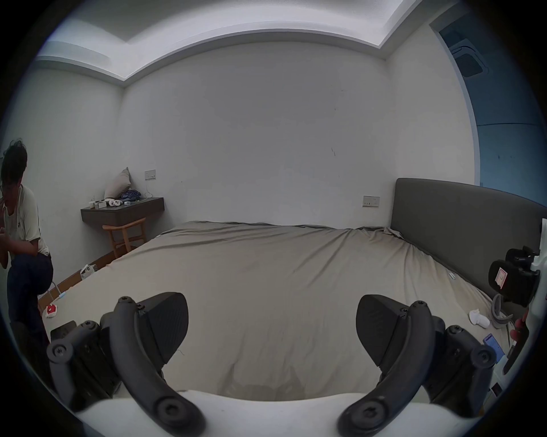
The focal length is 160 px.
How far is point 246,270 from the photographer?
2.335ft

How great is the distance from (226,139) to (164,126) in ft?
2.48

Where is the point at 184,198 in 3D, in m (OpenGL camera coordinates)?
(-0.866, 0.203, -1.408)

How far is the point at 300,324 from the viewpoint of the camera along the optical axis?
0.41m

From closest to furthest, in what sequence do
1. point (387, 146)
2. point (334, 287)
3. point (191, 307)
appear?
point (191, 307) < point (334, 287) < point (387, 146)

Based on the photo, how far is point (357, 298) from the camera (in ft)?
1.66

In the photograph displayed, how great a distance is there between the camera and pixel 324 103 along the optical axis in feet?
3.64

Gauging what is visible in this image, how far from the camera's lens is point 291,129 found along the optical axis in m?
1.20

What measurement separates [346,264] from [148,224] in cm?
199.2

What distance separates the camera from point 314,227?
1388 millimetres

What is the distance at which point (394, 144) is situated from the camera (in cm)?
113.0

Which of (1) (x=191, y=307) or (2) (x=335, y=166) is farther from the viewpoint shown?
(2) (x=335, y=166)

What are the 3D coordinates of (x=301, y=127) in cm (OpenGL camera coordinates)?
(23.0, 75.8, -118.6)

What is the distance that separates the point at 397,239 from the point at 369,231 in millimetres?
265

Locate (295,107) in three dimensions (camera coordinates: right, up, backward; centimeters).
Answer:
(18.1, 93.3, -114.4)

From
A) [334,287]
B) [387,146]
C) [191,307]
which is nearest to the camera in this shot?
[191,307]

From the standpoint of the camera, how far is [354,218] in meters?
1.35

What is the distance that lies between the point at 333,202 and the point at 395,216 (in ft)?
2.05

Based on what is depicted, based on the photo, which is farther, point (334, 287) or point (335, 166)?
point (335, 166)

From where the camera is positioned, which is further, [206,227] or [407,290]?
[206,227]

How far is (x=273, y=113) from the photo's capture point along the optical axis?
117.0 centimetres

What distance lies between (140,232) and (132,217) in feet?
1.11

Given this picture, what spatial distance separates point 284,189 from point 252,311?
103.4 cm
